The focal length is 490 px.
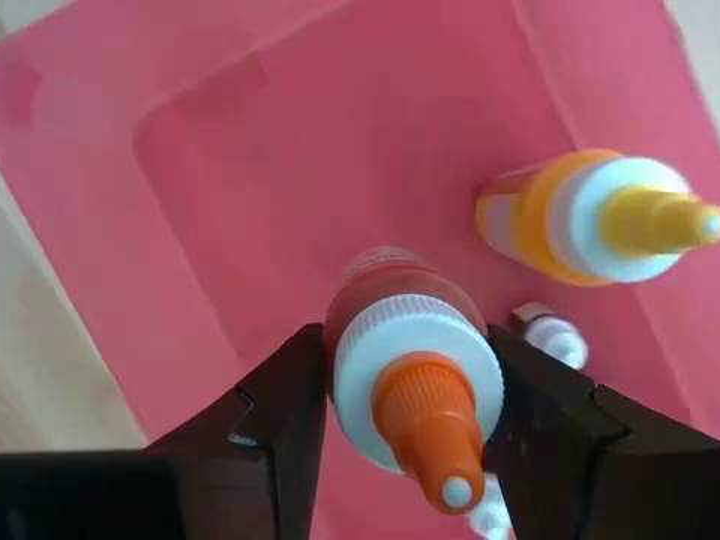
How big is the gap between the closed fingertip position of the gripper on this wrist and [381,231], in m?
0.101

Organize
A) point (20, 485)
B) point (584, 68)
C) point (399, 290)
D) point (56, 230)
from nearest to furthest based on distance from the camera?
point (20, 485)
point (399, 290)
point (584, 68)
point (56, 230)

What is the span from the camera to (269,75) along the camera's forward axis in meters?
0.199

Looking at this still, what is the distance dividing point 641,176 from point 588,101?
0.110 metres

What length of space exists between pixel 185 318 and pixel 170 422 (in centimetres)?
4.9

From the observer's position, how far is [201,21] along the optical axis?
0.198 meters

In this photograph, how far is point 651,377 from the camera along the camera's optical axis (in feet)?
0.670

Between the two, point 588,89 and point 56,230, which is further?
point 56,230

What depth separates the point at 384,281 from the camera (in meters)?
0.101

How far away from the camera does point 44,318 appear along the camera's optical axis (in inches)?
8.61

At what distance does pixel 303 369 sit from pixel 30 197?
19.4cm

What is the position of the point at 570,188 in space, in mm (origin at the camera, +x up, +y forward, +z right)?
(18, 108, 47)

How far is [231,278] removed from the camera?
210mm

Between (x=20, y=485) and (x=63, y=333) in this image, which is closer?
(x=20, y=485)

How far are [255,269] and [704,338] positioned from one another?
19.3 centimetres

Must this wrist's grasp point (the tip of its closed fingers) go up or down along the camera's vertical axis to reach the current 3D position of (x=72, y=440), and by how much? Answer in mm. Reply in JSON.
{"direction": "down", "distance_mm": 60}

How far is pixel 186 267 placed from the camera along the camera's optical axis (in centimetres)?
21.1

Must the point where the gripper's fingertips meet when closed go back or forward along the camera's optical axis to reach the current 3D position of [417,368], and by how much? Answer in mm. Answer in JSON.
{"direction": "back", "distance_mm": 31}

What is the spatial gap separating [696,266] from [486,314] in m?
0.089

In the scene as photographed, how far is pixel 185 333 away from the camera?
215mm

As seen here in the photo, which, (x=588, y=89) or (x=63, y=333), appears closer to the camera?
(x=588, y=89)

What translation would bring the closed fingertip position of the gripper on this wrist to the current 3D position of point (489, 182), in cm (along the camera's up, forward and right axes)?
(5.5, 8.9, 4.1)

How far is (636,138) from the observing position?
0.638ft

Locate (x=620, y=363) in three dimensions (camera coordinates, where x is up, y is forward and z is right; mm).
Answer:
(-40, 204, 110)

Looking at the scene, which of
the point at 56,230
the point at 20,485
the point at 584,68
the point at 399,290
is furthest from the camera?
the point at 56,230

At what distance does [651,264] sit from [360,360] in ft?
0.217

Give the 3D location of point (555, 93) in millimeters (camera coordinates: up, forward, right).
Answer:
(70, 193, 78)
